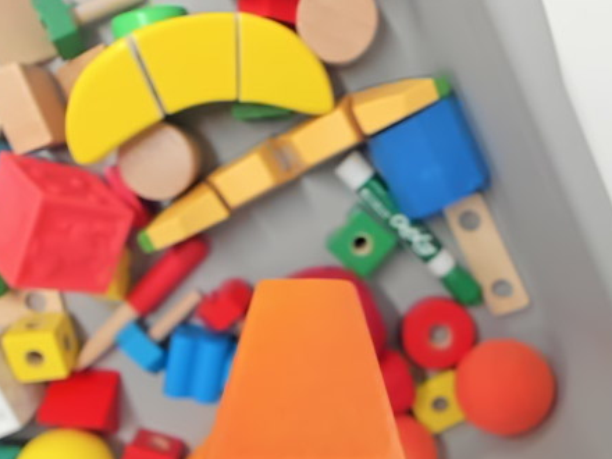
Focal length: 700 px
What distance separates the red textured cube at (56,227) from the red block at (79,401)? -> about 0.130 m
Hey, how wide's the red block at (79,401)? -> about 0.044 m
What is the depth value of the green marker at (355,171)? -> about 0.422 m
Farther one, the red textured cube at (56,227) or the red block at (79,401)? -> the red block
